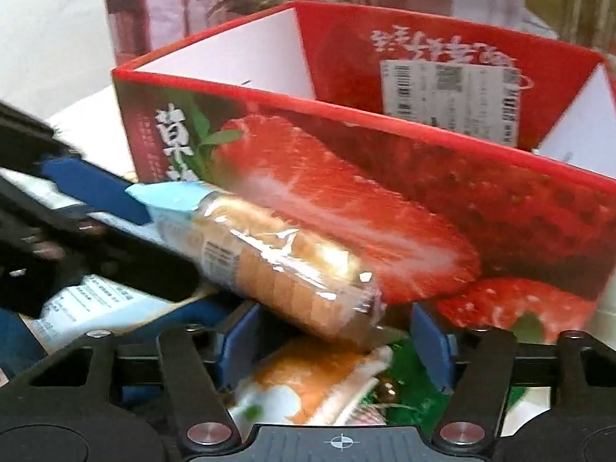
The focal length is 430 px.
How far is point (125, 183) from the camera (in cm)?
17.4
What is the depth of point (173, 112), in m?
0.232
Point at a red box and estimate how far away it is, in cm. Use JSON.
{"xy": [470, 223], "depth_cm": 17.7}
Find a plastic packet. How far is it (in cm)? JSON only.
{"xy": [246, 249], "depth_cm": 14.7}
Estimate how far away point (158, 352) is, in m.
0.083
